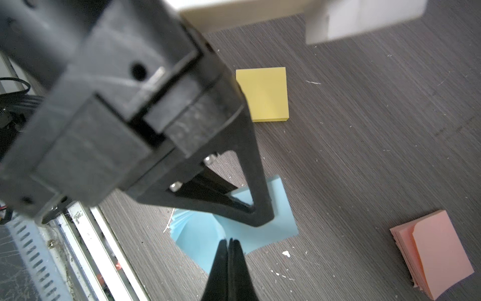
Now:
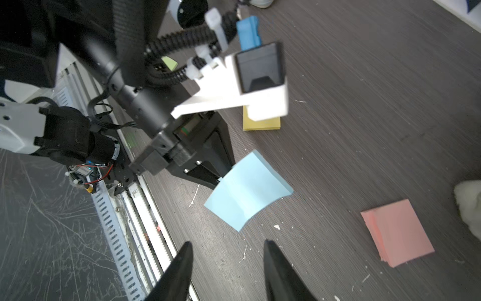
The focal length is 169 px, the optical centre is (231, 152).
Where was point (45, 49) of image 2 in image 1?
moved
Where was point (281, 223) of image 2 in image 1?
[292, 249]
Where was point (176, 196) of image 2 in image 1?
[144, 217]
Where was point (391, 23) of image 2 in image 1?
out of view
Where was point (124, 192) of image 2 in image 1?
[61, 216]
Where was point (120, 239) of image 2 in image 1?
[58, 288]
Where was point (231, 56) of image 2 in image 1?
out of view
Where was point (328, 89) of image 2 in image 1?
[347, 67]
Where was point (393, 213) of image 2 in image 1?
[430, 229]
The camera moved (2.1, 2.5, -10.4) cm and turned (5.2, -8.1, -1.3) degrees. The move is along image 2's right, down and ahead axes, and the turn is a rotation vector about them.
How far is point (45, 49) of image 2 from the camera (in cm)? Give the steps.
Match in image 1: it moved, so can't triangulate
Depth by eye ~ 11.7 cm
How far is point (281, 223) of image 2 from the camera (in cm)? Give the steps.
Match in image 1: (292, 249)
Lens distortion: small, but non-square pixels can throw off triangulation
Depth by eye ~ 31.3 cm
